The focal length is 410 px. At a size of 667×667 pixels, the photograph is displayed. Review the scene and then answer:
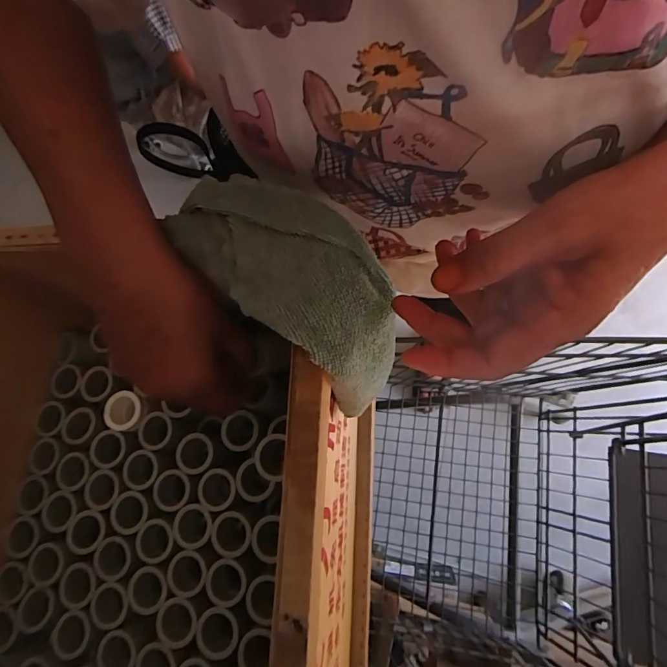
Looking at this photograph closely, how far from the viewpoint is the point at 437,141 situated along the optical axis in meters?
0.192

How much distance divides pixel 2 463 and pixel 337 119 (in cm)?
39.5

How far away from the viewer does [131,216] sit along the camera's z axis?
0.226 metres

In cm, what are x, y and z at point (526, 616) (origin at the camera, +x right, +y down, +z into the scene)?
(34.5, 50.7, 73.8)

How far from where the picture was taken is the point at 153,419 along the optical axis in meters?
0.355

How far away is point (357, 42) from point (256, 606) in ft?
1.122

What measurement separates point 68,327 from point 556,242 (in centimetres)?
39.6

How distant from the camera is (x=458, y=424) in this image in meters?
0.782

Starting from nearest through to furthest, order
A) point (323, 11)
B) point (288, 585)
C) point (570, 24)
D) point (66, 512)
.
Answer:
point (570, 24) < point (323, 11) < point (288, 585) < point (66, 512)

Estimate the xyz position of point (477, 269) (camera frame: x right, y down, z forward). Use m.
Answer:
(0.065, -0.029, 0.187)

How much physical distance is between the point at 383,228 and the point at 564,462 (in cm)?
62.7

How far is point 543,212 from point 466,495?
0.696 metres

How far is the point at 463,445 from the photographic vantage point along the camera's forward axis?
775 mm

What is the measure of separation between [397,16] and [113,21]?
0.741 feet

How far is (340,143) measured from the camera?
21.5 centimetres

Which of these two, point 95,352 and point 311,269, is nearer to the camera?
point 311,269

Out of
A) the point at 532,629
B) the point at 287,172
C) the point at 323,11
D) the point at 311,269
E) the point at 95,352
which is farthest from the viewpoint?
the point at 532,629

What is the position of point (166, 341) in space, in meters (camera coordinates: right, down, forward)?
(-0.096, 0.005, 0.236)

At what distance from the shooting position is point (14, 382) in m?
0.351

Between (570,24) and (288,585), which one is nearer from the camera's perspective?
(570,24)

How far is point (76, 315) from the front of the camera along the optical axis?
0.379 m

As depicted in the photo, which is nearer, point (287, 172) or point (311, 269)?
point (311, 269)

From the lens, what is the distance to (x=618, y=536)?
47.2cm
